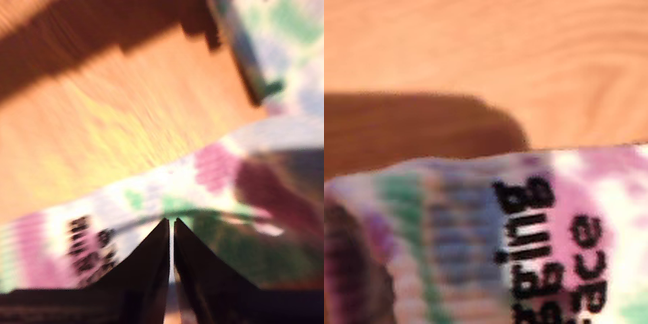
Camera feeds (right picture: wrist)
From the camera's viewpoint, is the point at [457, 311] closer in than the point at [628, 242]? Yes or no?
Yes
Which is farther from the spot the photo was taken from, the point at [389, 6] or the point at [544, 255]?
point at [389, 6]
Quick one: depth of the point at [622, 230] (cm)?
17.7
